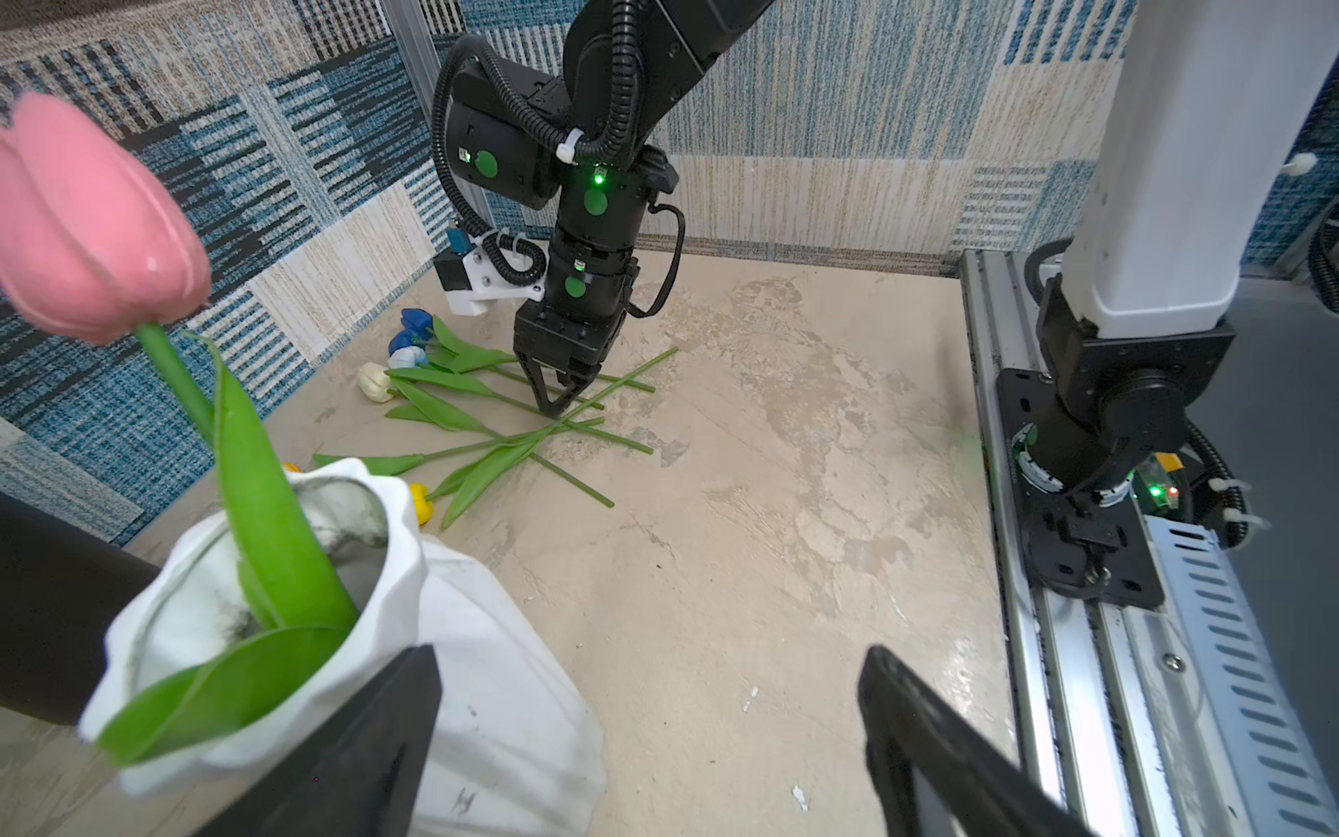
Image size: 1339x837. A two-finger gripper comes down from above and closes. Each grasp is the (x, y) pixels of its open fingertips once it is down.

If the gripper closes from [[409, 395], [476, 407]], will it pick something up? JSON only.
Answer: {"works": false, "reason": "finger_hits_object"}

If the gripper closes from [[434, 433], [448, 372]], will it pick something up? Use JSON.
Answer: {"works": true}

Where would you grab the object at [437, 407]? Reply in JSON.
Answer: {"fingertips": [[408, 418], [487, 375]]}

